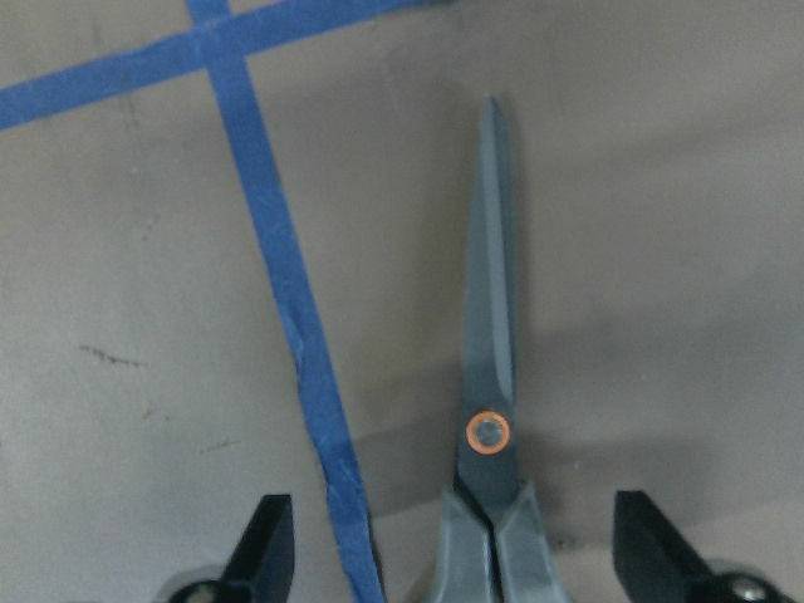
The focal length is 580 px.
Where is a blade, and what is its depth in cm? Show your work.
Position in the image: (486, 476)
Edge pixels: (479, 127), (488, 515)
Apparent size = √((488 - 479)² + (515 - 127)²) = 388 px
Actual size ≈ 9.9 cm
Depth = focal length · actual size / apparent size = 580 · 9.9 / 388 = 14.8 cm
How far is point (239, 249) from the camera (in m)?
0.15
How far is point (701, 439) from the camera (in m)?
0.15
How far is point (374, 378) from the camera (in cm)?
15.5
